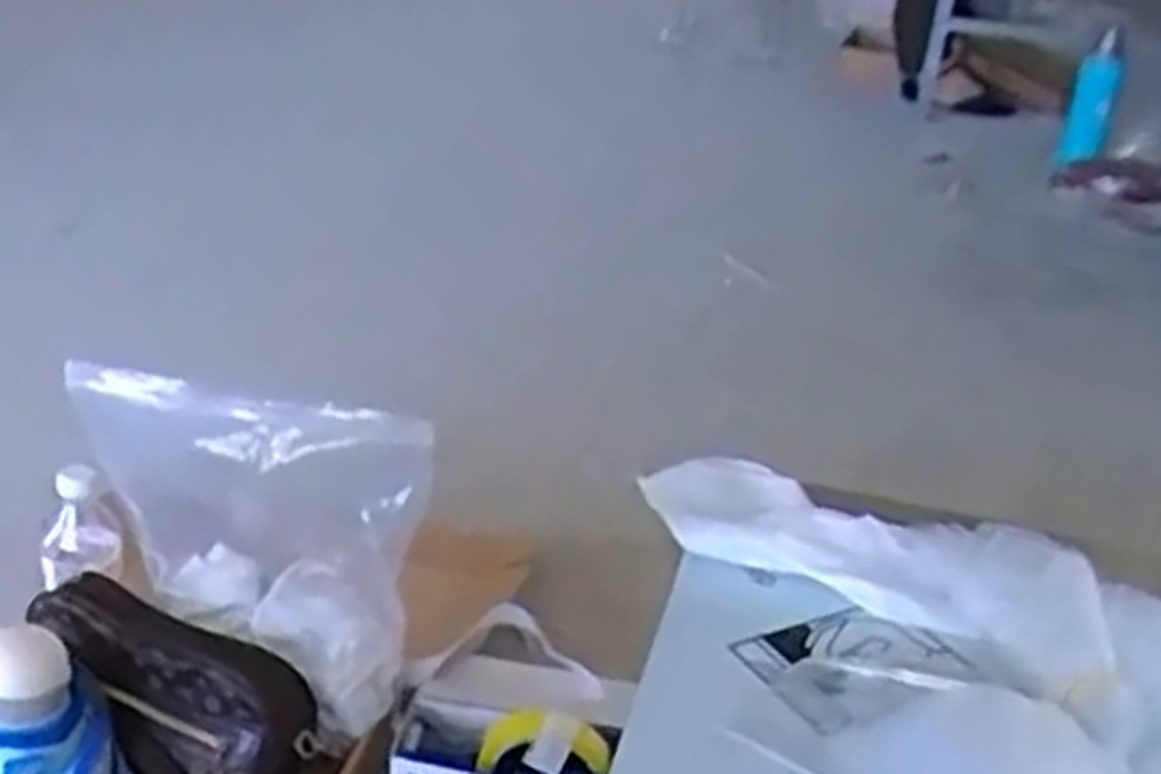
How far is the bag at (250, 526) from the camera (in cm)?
108.1
